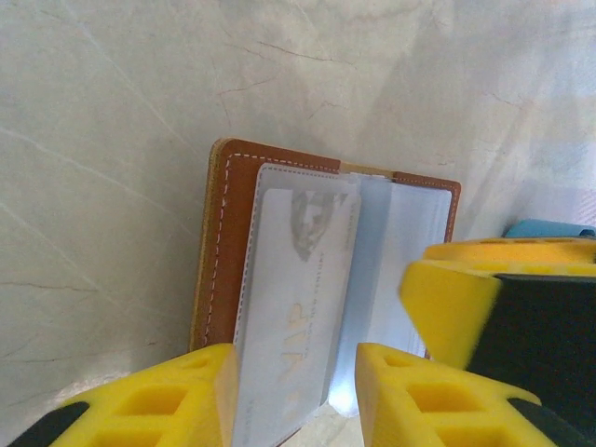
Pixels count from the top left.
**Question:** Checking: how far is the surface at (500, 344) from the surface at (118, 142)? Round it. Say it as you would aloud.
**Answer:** eleven centimetres

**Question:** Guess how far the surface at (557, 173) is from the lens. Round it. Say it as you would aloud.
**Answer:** thirty-three centimetres

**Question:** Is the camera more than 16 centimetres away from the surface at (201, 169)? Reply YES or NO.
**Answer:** NO

